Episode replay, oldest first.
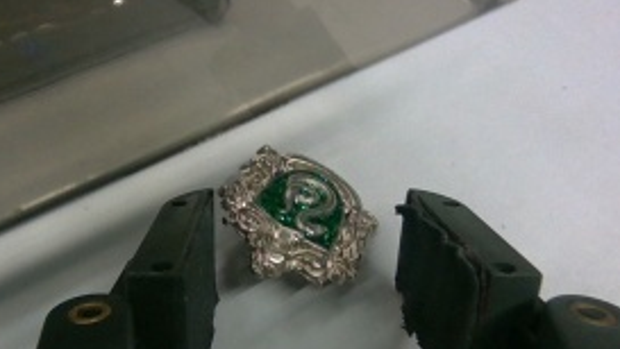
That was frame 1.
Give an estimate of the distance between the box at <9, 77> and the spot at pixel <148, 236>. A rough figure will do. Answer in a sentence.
Going straight from the box at <9, 77> to the spot at pixel <148, 236> covers 8 centimeters.

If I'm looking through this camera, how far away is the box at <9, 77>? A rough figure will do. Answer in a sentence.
In camera coordinates, the box at <9, 77> has a depth of 12 centimeters.

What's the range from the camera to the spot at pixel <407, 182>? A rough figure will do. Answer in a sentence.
The z-distance from the camera to the spot at pixel <407, 182> is 13 centimeters.

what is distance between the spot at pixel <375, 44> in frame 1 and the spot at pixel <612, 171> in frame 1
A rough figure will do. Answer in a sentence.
The estimated distance from the spot at pixel <612, 171> in frame 1 to the spot at pixel <375, 44> in frame 1 is 7 centimeters.

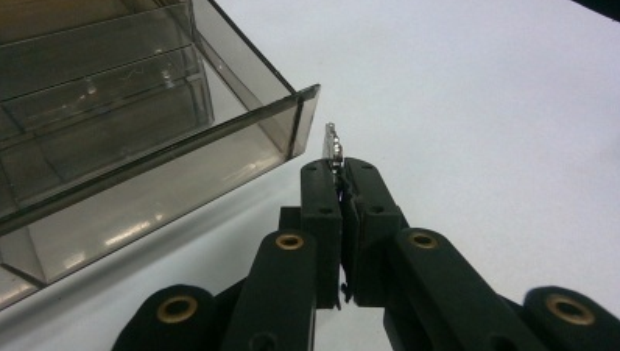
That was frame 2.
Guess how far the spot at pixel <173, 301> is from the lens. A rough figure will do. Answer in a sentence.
Looking through the camera, the spot at pixel <173, 301> is about 6 centimeters away.

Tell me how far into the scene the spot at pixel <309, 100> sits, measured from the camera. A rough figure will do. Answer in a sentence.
Seen from the camera, the spot at pixel <309, 100> lies at a depth of 9 centimeters.

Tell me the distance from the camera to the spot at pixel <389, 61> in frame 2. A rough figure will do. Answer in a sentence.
The estimated depth of the spot at pixel <389, 61> in frame 2 from the camera is 26 centimeters.

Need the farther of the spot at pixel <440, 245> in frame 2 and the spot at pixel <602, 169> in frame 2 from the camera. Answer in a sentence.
For the spot at pixel <440, 245> in frame 2 versus the spot at pixel <602, 169> in frame 2, the deeper object is the spot at pixel <602, 169> in frame 2.

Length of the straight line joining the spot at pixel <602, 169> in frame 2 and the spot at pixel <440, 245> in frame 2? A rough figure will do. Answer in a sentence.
The spot at pixel <602, 169> in frame 2 and the spot at pixel <440, 245> in frame 2 are 22 centimeters apart.

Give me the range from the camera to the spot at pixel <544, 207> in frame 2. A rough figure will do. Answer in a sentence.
The depth of the spot at pixel <544, 207> in frame 2 is 20 centimeters.

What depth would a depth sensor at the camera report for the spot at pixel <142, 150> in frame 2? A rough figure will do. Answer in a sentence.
In camera coordinates, the spot at pixel <142, 150> in frame 2 has a depth of 18 centimeters.

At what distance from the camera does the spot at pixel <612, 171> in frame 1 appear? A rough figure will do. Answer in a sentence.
In camera coordinates, the spot at pixel <612, 171> in frame 1 has a depth of 14 centimeters.

